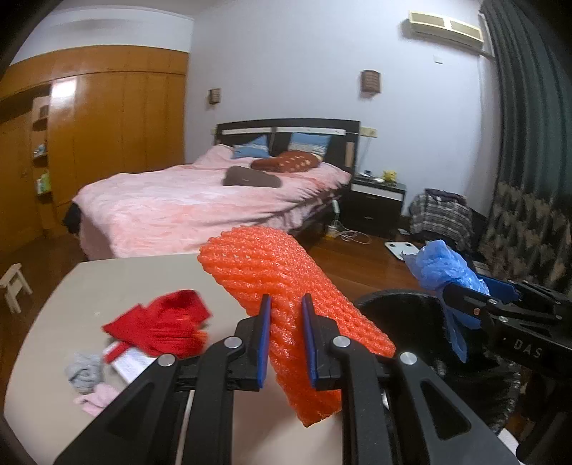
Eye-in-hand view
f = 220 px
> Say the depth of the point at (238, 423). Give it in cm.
approx. 17.2 cm
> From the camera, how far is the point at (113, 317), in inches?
approx. 10.9 in
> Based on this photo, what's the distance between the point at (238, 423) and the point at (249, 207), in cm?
approx. 84.0 cm
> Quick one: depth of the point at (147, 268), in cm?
approx. 42.2 cm
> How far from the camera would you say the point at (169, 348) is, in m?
approx. 0.203 m
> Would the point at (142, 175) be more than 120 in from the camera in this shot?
no
